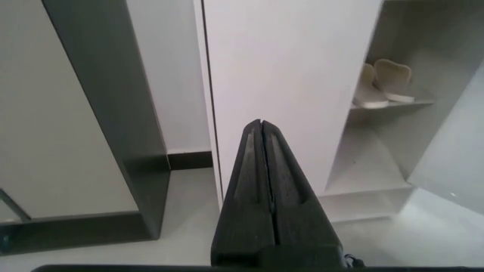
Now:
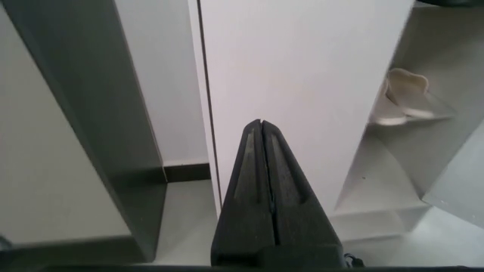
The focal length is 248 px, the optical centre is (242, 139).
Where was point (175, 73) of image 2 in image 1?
[179, 66]
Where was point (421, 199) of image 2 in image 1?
[406, 180]
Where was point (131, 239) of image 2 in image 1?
[139, 217]
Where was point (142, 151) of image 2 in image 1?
[148, 138]
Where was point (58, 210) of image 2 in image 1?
[74, 187]
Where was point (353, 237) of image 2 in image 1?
[344, 218]
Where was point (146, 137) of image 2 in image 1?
[151, 125]
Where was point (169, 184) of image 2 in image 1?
[172, 172]
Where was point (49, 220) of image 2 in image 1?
[66, 196]
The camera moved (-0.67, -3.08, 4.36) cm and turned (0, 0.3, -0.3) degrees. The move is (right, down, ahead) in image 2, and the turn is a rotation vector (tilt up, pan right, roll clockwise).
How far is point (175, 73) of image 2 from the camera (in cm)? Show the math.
In image 1: (179, 66)
Lens distortion: small
With the camera's turn undone = (179, 66) rotated by (0, -0.3, 0.3) degrees = (178, 66)
Parallax in y = 66 − 73 = -7 px, too small to triangulate
Estimated depth ≈ 53.7 cm
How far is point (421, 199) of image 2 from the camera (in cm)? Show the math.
In image 1: (406, 180)
Lens distortion: small
With the camera's turn undone = (406, 180) rotated by (0, -0.3, 0.3) degrees = (404, 181)
Parallax in y = 181 − 199 = -18 px
Pixels from centre = 181 − 139 = 42 px
Depth = (focal length × move down − pixels from centre × move ahead) / parallax = (248 × (-3.08) − 42 × 4.36) / (-18) = (-763.84 − 183.12) / (-18) = -946.96 / (-18) = 52.6 cm
